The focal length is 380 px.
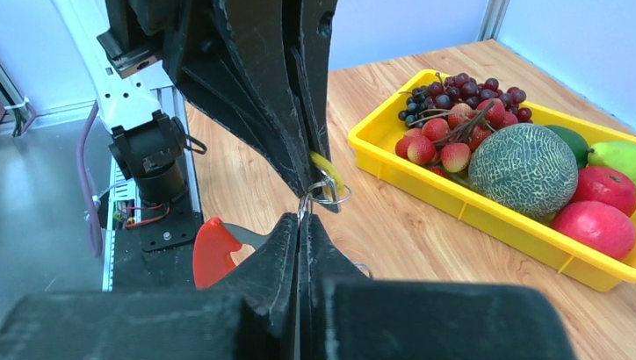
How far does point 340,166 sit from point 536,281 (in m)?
0.298

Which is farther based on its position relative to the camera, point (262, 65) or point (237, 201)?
point (237, 201)

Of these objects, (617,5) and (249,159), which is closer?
(249,159)

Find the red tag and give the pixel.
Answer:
(215,248)

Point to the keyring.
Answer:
(306, 203)

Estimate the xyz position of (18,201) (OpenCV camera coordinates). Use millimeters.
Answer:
(-453, 33, 542)

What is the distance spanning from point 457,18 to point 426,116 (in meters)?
0.399

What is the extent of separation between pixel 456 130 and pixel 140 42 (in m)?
0.445

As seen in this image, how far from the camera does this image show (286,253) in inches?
3.95

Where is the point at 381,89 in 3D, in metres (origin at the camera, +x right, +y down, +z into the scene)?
(0.124, -0.178, 0.745)

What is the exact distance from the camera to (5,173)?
58.4 centimetres

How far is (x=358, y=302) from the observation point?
0.110ft

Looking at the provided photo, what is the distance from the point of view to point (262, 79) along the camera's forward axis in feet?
0.396

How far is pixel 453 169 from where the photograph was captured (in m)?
0.505

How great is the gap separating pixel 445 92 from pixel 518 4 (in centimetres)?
42.7

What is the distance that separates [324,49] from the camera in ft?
0.437

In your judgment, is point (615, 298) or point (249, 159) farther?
point (249, 159)

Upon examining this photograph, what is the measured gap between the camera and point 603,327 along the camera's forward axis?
0.418m

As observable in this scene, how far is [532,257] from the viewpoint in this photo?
1.564 ft
